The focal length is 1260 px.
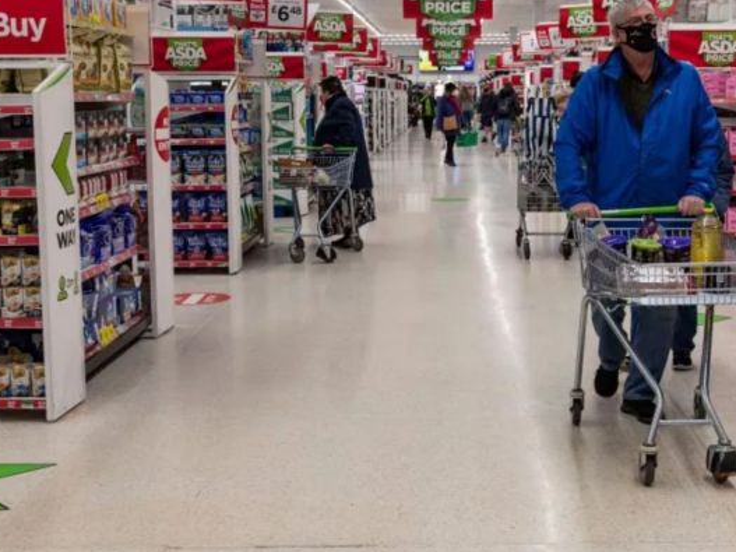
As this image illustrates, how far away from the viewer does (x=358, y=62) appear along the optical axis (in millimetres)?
30714

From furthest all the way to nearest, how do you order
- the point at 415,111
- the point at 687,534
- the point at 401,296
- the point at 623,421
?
the point at 415,111 → the point at 401,296 → the point at 623,421 → the point at 687,534

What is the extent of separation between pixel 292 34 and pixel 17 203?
12030 millimetres

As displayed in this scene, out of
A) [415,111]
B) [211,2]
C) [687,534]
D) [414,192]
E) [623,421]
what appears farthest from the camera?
[415,111]

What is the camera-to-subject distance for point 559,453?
5.09 metres

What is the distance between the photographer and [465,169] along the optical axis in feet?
84.3

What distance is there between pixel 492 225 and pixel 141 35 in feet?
24.2

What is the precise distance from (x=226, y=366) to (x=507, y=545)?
316 centimetres

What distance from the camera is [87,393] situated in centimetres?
634

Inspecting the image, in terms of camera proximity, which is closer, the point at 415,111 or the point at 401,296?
the point at 401,296

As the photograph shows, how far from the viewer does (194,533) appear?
423 centimetres

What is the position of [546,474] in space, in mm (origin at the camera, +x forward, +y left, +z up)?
(4804, -688, -763)

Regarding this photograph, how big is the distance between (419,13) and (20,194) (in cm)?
594

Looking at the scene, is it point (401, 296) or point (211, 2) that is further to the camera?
point (211, 2)

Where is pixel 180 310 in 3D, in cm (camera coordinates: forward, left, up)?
(884, 129, -24)

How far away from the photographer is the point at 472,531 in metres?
4.17

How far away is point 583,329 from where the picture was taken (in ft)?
17.5

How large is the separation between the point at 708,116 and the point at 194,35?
20.4 ft

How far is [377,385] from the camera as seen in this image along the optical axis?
636 centimetres

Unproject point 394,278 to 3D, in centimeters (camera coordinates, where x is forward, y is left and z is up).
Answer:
(1018, -22, -2)

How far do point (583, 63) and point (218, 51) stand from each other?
606 cm

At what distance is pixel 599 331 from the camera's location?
5867 mm

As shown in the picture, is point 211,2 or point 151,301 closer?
point 151,301
